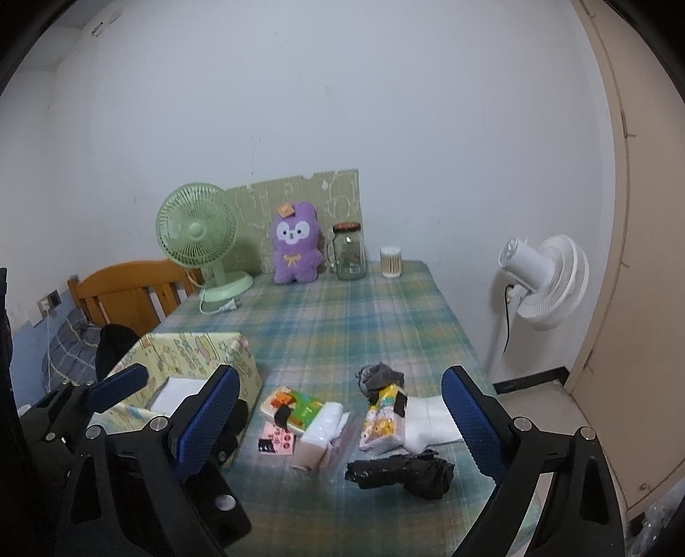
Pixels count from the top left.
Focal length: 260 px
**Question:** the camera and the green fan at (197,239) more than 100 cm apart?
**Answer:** No

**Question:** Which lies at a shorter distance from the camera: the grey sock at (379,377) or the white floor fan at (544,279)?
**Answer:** Closer: the grey sock

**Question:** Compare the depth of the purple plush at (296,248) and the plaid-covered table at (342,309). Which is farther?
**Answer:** The more distant is the purple plush.

